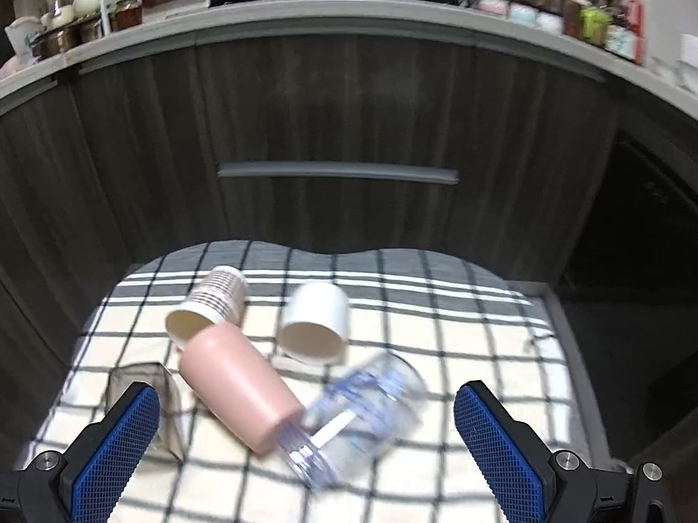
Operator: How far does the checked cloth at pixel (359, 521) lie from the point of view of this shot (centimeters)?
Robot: About 24 centimeters.
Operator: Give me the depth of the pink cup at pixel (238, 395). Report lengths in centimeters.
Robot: About 28 centimeters.
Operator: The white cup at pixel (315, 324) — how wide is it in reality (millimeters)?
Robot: About 66 millimeters.
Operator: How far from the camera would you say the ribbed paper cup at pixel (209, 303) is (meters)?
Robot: About 0.34 meters.
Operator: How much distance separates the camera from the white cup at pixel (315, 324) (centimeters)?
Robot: About 32 centimeters.
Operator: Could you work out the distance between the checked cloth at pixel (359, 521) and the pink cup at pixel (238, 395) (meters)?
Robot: About 0.15 meters.
